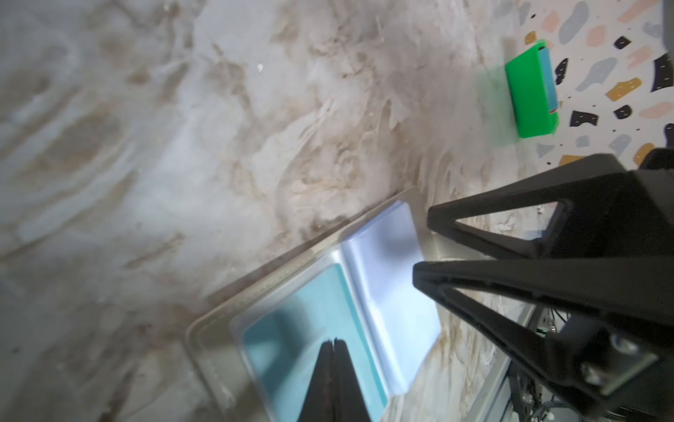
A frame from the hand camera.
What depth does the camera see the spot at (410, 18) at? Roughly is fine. That's 20 cm.
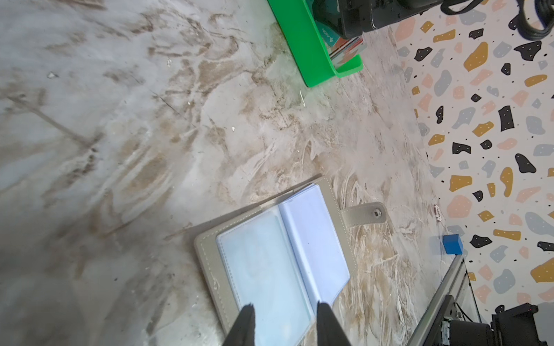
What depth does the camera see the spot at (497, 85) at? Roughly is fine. That's 56 cm.
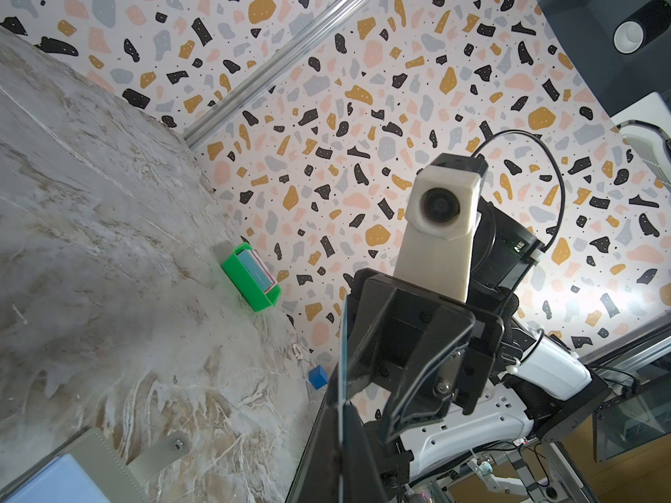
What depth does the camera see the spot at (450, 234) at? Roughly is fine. That's 16 cm.
